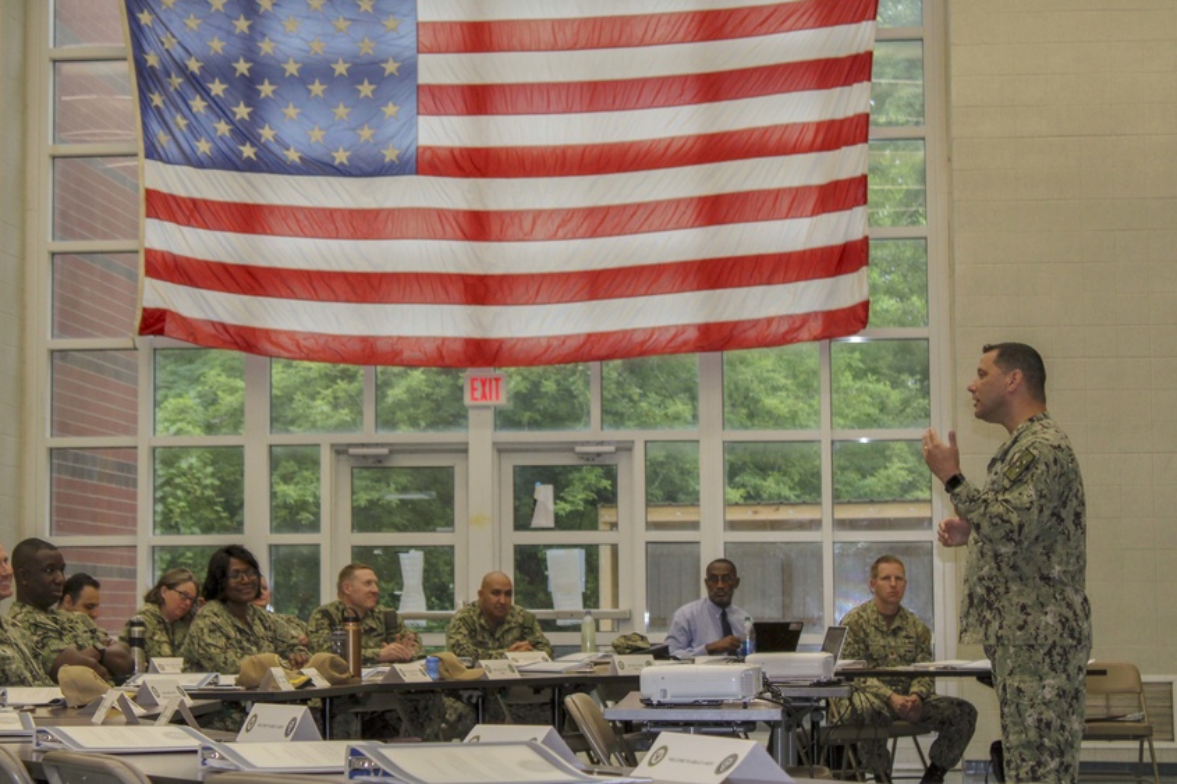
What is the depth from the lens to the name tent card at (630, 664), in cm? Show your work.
Opposite edges: (613, 663), (654, 662)
True size across the view ≈ 17.8 cm
Size in the image = √((654 − 613)² + (663 − 662)²) = 41 px
Focal length ≈ 1750 px
Depth = focal length × true size / size in the image = 1750 × 17.8 / 41 = 759.8 cm
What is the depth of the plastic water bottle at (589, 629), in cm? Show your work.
Opposite edges: (588, 611), (588, 652)
True size across the view ≈ 19.5 cm
Size in the image = 652 − 611 = 41 px
Depth = focal length × true size / size in the image = 1750 × 19.5 / 41 = 832.3 cm
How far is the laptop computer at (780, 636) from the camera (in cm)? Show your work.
Opposite edges: (752, 628), (803, 628)
True size across the view ≈ 21.3 cm
Size in the image = 803 − 752 = 51 px
Depth = focal length × true size / size in the image = 1750 × 21.3 / 51 = 730.9 cm
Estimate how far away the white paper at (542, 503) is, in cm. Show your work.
Opposite edges: (546, 484), (542, 528)
True size across the view ≈ 27.7 cm
Size in the image = √((546 − 542)² + (528 − 484)²) = 44 px
Depth = focal length × true size / size in the image = 1750 × 27.7 / 44 = 1101.7 cm
